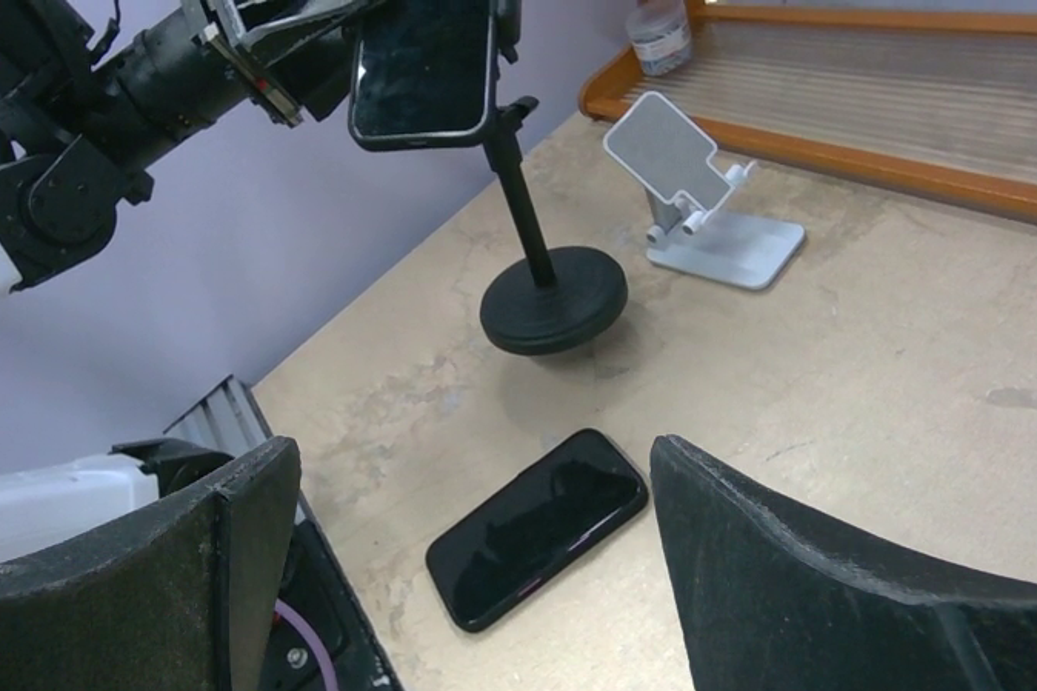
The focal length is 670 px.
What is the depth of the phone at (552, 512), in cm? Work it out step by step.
Physical span ≈ 15.0 cm
Edge pixels: (442, 597), (625, 458)
Span in pixels = √((625 − 442)² + (597 − 458)²) = 230 px
Depth = focal length × physical span / span in pixels = 670 × 15.0 / 230 = 43.7 cm
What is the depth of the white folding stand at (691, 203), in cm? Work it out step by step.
Physical span ≈ 15.9 cm
Edge pixels: (604, 140), (780, 269)
Span in pixels = √((780 − 604)² + (269 − 140)²) = 218 px
Depth = focal length × physical span / span in pixels = 670 × 15.9 / 218 = 48.9 cm
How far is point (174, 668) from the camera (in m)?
0.089
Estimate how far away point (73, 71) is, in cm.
34.5
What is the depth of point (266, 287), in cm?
71.2
